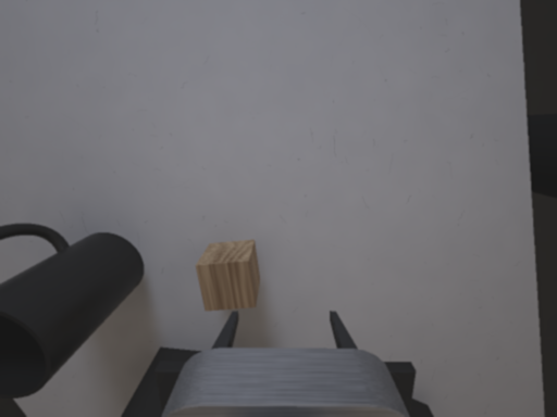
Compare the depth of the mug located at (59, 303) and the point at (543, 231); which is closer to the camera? The mug located at (59, 303).
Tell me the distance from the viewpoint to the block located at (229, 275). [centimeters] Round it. 22 cm.
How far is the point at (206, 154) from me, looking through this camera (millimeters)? 234 mm.
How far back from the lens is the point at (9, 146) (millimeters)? 236 mm.
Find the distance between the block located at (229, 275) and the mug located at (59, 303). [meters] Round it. 0.11 m.
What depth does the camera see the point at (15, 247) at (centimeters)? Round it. 26 cm.
